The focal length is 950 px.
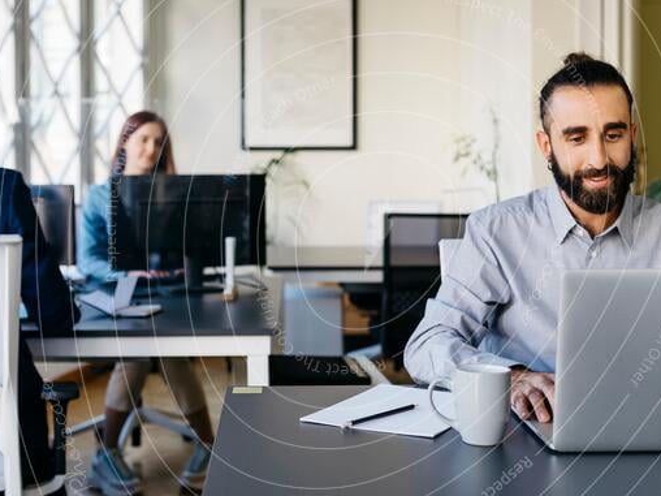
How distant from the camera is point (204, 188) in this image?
2988 millimetres

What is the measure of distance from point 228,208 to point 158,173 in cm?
25

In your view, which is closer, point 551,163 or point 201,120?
point 551,163

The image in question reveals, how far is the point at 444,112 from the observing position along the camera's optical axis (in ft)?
21.7

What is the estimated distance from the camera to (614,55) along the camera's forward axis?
4029mm

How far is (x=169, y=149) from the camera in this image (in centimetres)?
393

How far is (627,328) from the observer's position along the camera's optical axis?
993 mm

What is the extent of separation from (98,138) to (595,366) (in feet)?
15.5

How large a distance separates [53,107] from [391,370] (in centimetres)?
218

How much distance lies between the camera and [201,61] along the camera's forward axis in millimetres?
6452

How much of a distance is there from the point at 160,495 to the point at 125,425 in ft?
1.54

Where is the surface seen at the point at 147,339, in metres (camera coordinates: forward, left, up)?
(2.36, 0.45, -0.23)

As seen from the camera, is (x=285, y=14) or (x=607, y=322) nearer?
(x=607, y=322)

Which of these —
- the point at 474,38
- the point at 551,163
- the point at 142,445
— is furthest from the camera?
the point at 474,38

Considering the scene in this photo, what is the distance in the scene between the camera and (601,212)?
174cm

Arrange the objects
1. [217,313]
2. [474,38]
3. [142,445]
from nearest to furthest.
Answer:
[217,313] < [142,445] < [474,38]

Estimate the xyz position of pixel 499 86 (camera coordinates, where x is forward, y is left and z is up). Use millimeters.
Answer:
(5266, -938, 898)

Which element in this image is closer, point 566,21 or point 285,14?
point 566,21

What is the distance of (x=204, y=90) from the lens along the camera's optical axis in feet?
21.4

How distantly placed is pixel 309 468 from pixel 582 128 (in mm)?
923

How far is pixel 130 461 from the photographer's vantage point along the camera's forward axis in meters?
3.55

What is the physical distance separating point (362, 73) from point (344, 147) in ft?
1.70

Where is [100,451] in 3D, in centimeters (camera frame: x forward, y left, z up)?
(337, 81, -72)
